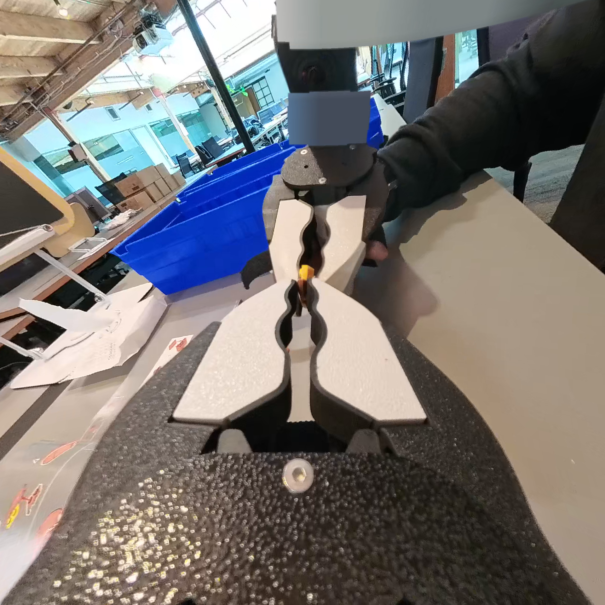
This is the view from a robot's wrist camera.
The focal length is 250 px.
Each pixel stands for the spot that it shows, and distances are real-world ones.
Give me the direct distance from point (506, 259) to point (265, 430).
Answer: Best guess: 248 mm.
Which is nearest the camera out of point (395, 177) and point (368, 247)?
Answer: Point (368, 247) is closest.
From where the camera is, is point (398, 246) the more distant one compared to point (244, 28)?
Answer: No.
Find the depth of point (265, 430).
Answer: Its depth is about 72 mm.
